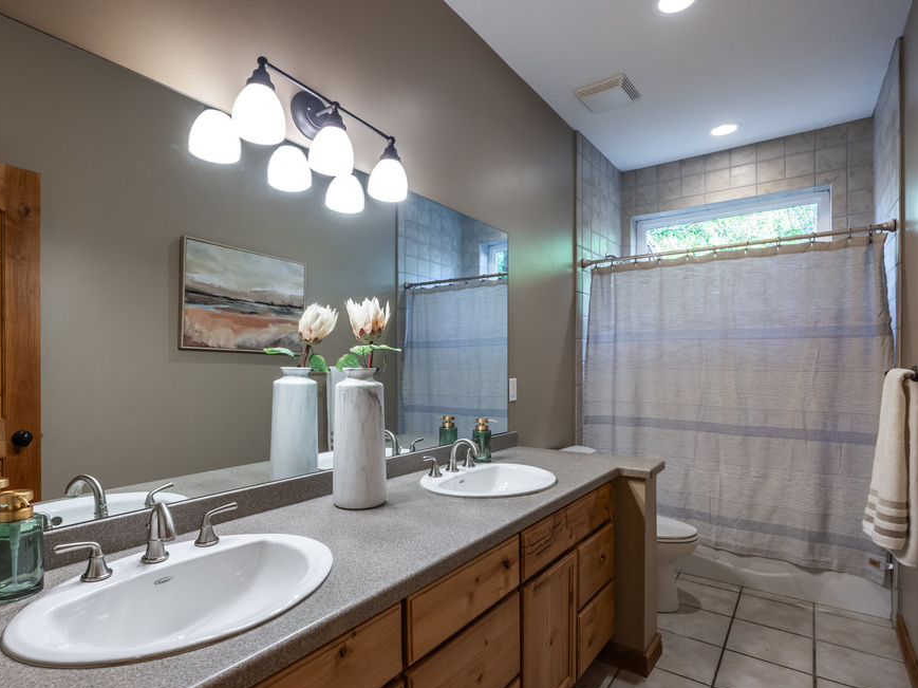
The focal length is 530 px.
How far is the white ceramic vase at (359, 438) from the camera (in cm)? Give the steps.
Edges: (360, 367), (359, 509)
True size ≈ 36.0 cm
Size in pixels = √((360 - 359)² + (509 - 367)²) = 142 px
Depth = focal length · true size / size in pixels = 530 · 36.0 / 142 = 134.4 cm
